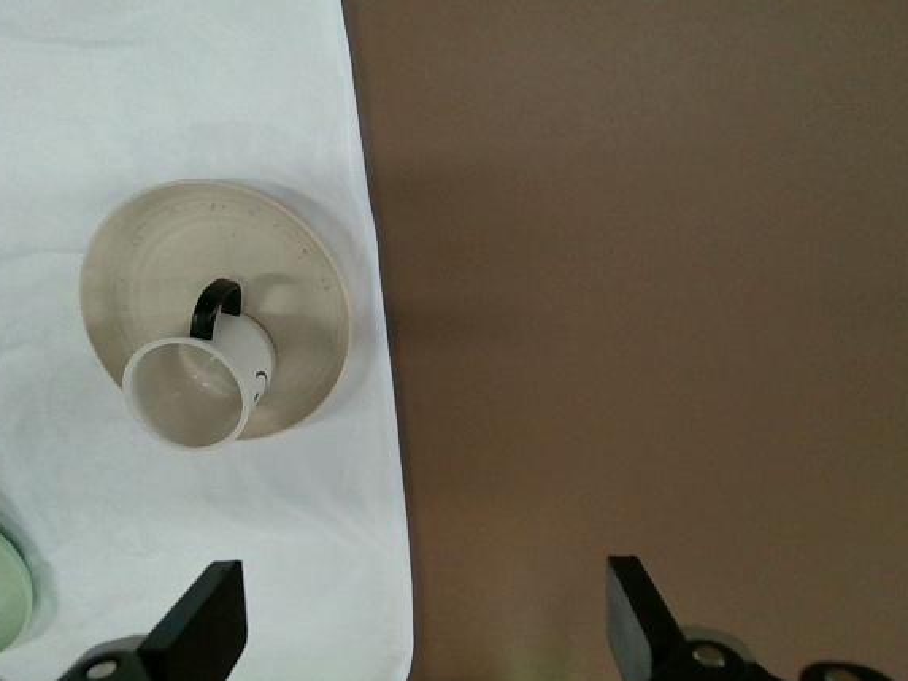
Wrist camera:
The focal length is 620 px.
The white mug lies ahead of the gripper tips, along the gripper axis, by 37.5 cm.
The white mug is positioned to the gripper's left.
